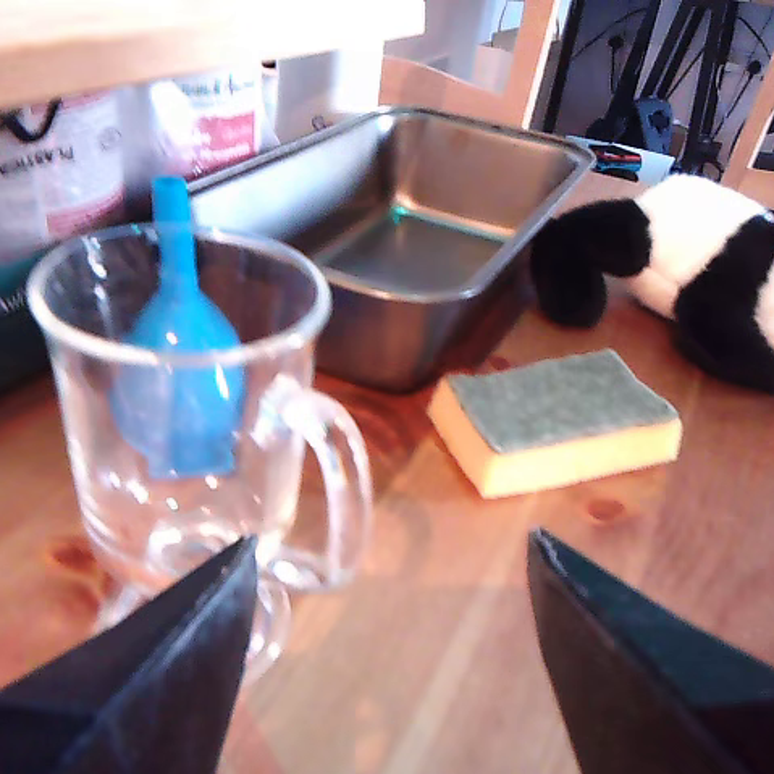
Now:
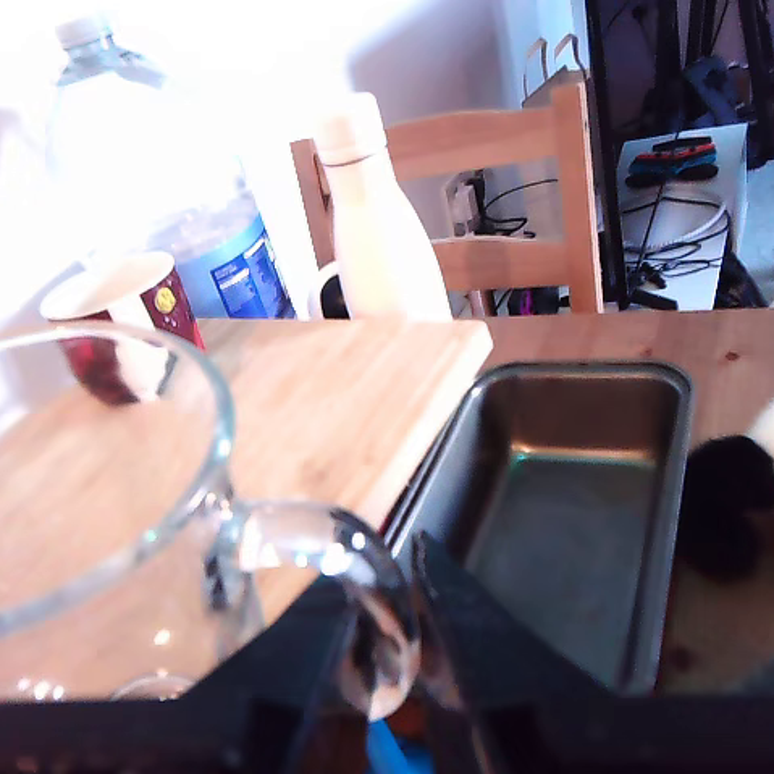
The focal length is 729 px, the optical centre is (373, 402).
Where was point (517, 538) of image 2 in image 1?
[374, 259]
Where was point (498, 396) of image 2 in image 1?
[403, 140]
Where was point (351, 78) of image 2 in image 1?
out of view
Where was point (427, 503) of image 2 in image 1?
[298, 167]
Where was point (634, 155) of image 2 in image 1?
hidden
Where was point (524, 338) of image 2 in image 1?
hidden
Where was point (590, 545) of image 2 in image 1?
[444, 280]
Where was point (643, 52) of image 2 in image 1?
[606, 80]
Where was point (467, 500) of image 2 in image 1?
[336, 210]
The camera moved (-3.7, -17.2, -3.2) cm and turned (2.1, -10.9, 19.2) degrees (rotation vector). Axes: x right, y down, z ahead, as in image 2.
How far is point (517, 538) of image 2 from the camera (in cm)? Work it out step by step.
In image 1: (374, 259)
Lens distortion: small
With the camera's turn undone = (374, 259) rotated by (-2.1, 10.9, -19.2) degrees = (468, 269)
Parallax in y = 269 - 538 = -269 px
Pixels from centre = 269 - 402 = -133 px
Depth = (focal length × move down - pixels from centre × move ahead) / parallax = (729 × (-17.2) - (-133) × (-3.2)) / (-269) = (-12538.8 - 425.6) / (-269) = -12964.4 / (-269) = 48.2 cm
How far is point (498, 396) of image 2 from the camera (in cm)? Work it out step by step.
In image 1: (403, 140)
Lens distortion: small
With the camera's turn undone = (403, 140) rotated by (-2.1, 10.9, -19.2) degrees = (456, 147)
Parallax in y = 147 - 396 = -249 px
Pixels from centre = 147 - 402 = -255 px
Depth = (focal length × move down - pixels from centre × move ahead) / parallax = (729 × (-17.2) - (-255) × (-3.2)) / (-249) = (-12538.8 - 816) / (-249) = -13354.8 / (-249) = 53.6 cm
